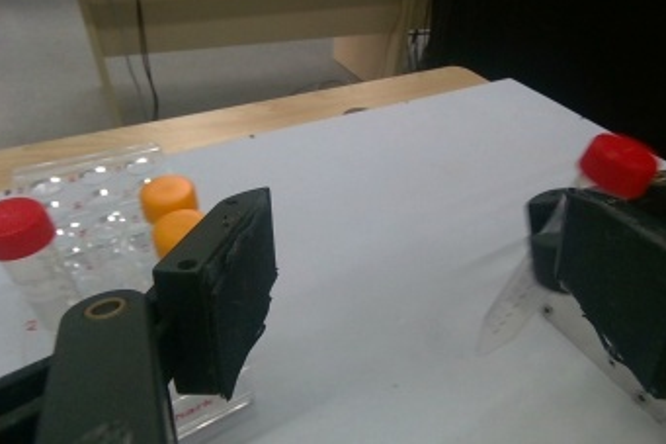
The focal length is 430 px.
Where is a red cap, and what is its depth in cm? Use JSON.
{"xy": [12, 225], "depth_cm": 13.7}
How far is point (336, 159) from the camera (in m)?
0.41
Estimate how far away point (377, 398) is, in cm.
23.7
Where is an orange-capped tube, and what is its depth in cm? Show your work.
Pixel: (166, 194)
Opposite edges: (141, 204), (194, 186)
Apparent size = sqrt((194 - 141)**2 + (204 - 186)**2) = 56 px
Real size ~ 2.1 cm
Depth = focal length * real size / apparent size = 430 * 2.1 / 56 = 16.1 cm
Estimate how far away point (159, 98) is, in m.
1.82
